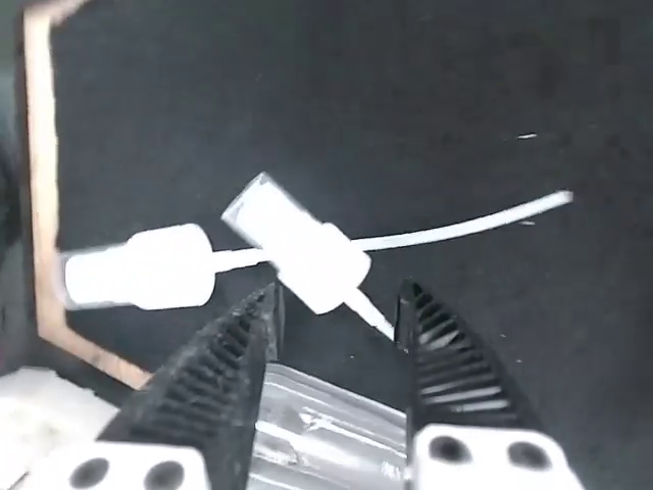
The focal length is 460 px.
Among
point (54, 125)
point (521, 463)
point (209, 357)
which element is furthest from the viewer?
point (54, 125)

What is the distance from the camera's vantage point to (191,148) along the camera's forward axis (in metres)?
0.155

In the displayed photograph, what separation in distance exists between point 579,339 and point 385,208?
99 millimetres

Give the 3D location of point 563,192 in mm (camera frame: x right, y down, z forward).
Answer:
(83, -19, 168)

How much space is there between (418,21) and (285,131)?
5.5 cm

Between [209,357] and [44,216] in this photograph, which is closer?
[209,357]

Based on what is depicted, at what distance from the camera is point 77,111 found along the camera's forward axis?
0.489 ft

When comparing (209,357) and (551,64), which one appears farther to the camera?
(551,64)

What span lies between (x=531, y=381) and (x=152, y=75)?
186 mm

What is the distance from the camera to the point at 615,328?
18.8 centimetres

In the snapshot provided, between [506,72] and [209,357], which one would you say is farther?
[506,72]

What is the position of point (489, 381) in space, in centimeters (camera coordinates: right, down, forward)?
(3.3, 2.9, 9.7)

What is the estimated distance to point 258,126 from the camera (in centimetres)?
15.3

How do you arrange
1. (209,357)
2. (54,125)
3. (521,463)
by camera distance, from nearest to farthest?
(521,463)
(209,357)
(54,125)

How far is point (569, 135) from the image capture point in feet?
0.526

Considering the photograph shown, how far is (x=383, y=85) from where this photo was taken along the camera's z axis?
15.1 cm

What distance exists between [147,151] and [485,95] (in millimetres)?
114

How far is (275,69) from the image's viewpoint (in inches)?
5.84

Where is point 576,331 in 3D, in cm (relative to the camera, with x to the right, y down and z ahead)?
(9.8, 3.5, 18.7)

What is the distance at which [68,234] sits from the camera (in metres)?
0.163

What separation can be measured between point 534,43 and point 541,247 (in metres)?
0.072

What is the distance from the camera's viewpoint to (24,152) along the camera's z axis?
5.97 inches

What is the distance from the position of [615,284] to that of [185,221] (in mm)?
166
